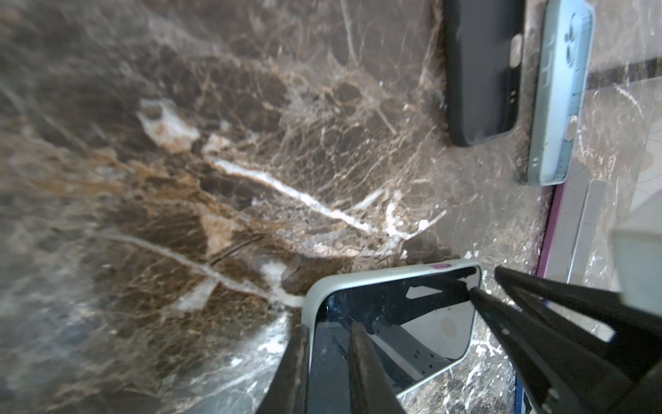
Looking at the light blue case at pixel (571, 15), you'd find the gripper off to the left in this shot.
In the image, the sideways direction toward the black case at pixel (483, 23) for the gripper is right.
